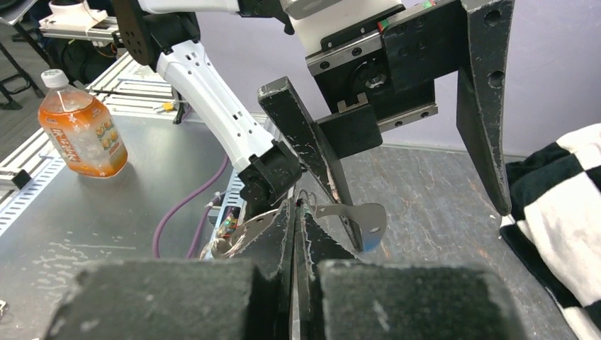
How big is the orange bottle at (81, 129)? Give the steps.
Real span ≈ 19.8 cm
Edges: (44, 72), (112, 175)
Span in pixels = √((112 − 44)² + (175 − 72)²) = 123 px
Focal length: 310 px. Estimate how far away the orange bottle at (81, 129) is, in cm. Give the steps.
Depth = focal length × real span ÷ span in pixels = 310 × 19.8 ÷ 123 = 49.9 cm
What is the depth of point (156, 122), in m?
0.726
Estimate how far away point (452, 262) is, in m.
0.505
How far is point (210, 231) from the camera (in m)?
0.520
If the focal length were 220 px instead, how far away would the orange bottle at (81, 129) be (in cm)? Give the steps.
Depth = focal length × real span ÷ span in pixels = 220 × 19.8 ÷ 123 = 35.4 cm
